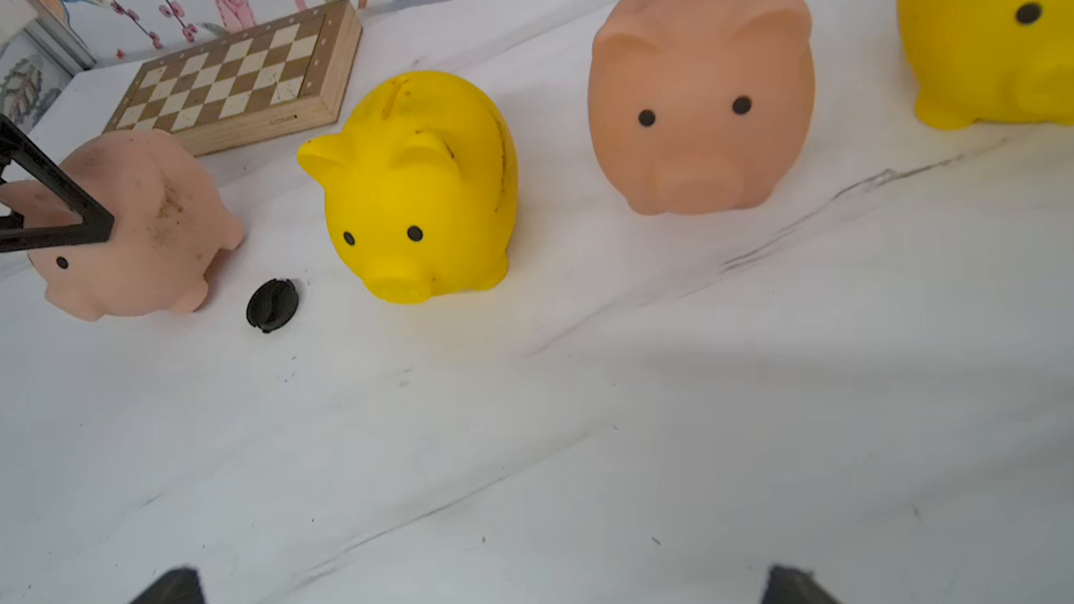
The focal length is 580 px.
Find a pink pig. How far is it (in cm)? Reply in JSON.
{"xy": [705, 71], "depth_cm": 23.3}
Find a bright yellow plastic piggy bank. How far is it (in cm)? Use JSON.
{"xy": [419, 167], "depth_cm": 25.6}
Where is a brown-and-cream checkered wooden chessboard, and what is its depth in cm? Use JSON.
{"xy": [253, 85], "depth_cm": 48.6}
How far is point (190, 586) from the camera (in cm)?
9.4
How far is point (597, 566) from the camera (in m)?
0.238
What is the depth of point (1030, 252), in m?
0.246
